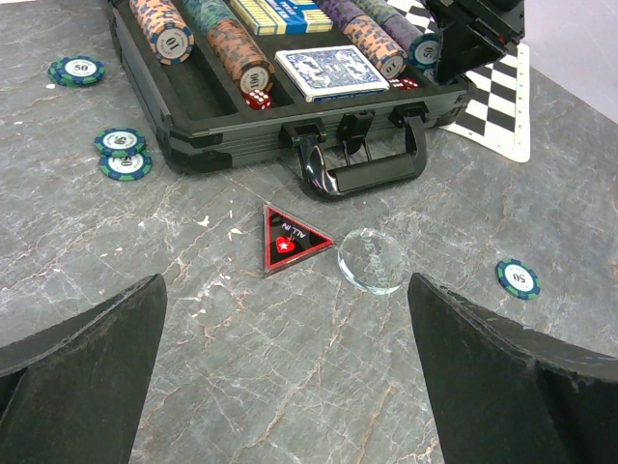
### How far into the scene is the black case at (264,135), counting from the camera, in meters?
about 0.337 meters

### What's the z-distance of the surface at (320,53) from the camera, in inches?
about 15.7 inches

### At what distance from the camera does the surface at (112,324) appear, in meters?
about 0.101 meters

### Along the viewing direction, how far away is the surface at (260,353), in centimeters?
about 26.9 centimeters

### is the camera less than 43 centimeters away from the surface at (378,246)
yes

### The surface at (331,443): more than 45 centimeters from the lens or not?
no

